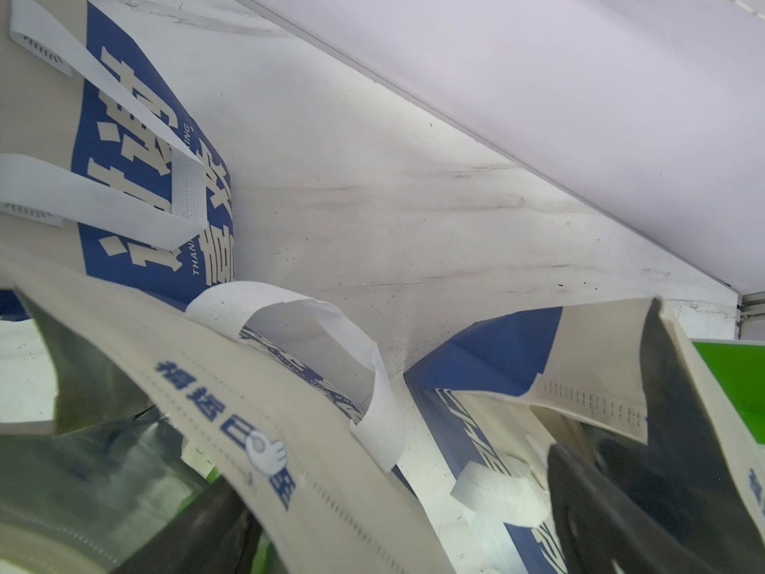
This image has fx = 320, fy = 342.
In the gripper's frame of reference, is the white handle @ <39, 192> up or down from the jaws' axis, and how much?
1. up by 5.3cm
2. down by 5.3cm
1
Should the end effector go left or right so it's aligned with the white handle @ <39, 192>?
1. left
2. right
1
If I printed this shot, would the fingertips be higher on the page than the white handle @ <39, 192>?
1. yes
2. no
2
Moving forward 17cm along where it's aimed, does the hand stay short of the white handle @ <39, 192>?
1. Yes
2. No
2
